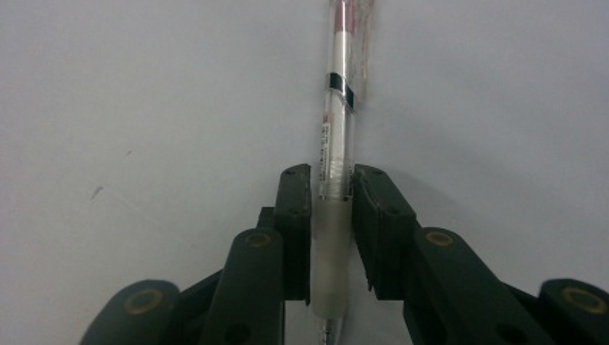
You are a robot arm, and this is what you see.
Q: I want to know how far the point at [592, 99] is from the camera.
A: 4.5 inches
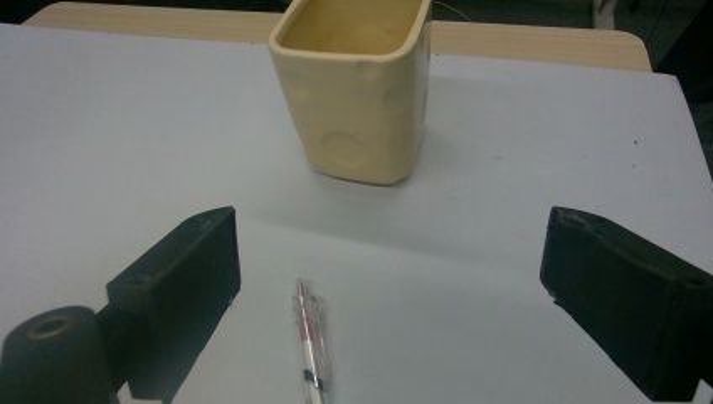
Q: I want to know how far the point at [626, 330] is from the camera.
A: 2.8 inches
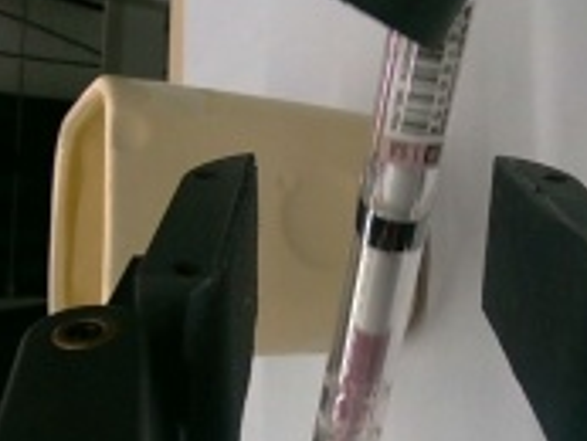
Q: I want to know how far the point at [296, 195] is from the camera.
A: 9.1 inches
